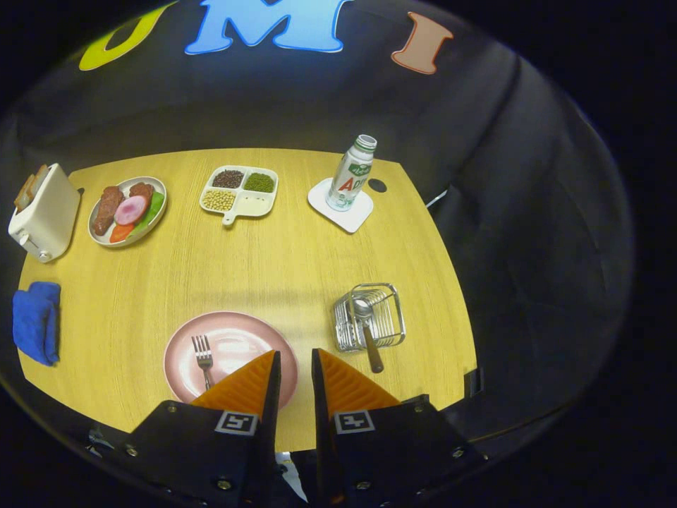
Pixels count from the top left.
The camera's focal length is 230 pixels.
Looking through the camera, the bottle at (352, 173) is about 41 cm away.
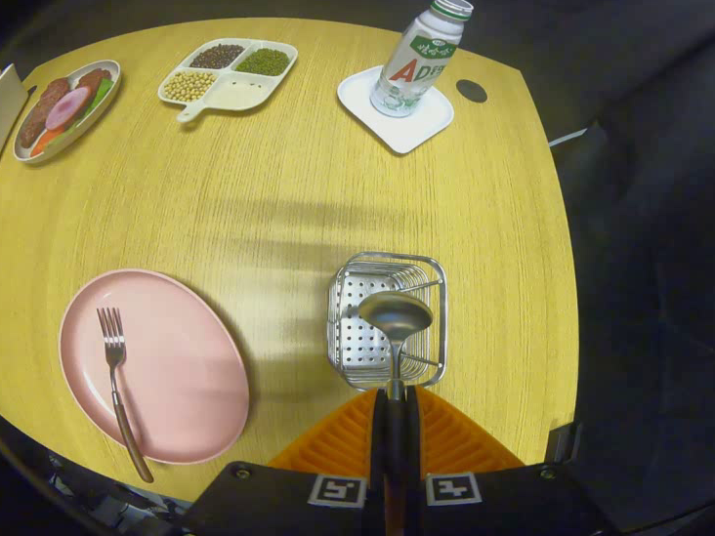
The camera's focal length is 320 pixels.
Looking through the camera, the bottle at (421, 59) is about 25 cm away.
